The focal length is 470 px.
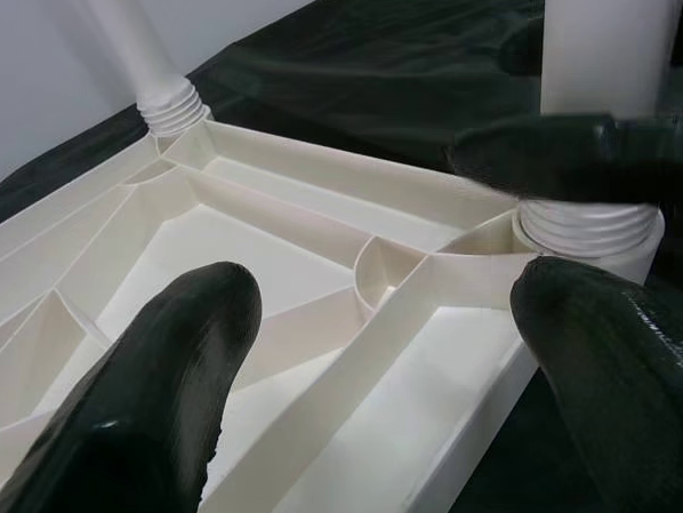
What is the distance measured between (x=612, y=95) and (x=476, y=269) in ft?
0.256

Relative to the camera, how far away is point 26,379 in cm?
23.8

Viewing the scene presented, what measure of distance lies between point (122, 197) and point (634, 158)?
1.106 ft

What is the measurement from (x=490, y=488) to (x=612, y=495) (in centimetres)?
9.8

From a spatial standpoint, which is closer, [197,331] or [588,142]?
[197,331]

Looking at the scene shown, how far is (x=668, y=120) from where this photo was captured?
10.5 centimetres

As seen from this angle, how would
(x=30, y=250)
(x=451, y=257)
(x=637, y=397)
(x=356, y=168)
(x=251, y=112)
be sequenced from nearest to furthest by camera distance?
(x=637, y=397) → (x=451, y=257) → (x=356, y=168) → (x=30, y=250) → (x=251, y=112)

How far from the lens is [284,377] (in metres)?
0.196

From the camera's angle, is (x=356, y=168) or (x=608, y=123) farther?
(x=356, y=168)

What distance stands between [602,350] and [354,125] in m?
0.318

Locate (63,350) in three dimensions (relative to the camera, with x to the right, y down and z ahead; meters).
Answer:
(-0.154, 0.052, 0.255)

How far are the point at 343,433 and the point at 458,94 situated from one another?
29.1 cm

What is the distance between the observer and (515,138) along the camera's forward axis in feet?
0.404

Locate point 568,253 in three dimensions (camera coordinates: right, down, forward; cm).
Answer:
(7.6, -0.1, 15.3)

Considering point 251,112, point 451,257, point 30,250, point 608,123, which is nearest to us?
point 608,123

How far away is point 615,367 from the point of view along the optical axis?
0.219ft

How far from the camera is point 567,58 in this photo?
0.121 meters

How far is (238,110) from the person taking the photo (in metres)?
0.443

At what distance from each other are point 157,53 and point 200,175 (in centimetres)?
9.7

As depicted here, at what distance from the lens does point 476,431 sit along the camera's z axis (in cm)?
14.9

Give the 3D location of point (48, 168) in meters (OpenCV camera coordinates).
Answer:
(-0.296, -0.089, 0.466)

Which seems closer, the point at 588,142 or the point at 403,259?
the point at 588,142

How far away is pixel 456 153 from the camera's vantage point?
0.465 ft
